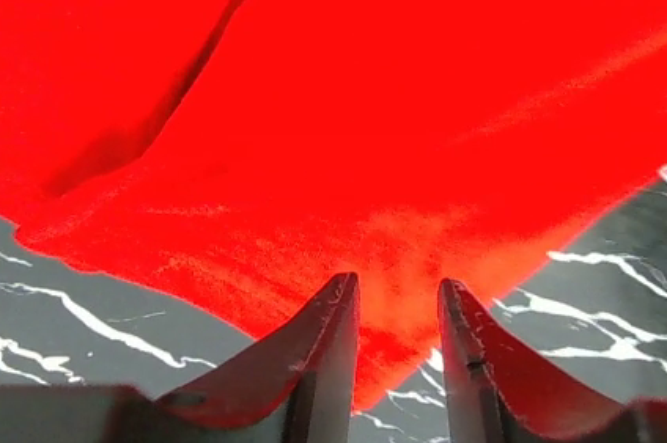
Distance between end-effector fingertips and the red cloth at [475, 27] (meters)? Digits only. 0.065
